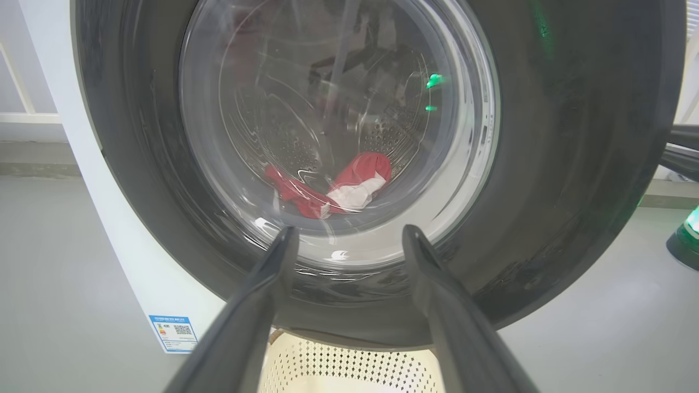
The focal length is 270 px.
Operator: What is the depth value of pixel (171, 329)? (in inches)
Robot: approx. 17.7 inches
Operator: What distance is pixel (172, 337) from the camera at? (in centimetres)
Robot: approx. 46.1 centimetres
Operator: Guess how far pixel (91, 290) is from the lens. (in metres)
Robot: approx. 0.630 metres
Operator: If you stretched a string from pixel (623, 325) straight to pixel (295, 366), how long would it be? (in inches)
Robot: approx. 31.0 inches
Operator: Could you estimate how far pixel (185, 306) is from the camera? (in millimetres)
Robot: approx. 422 millimetres
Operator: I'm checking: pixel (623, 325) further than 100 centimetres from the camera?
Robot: no
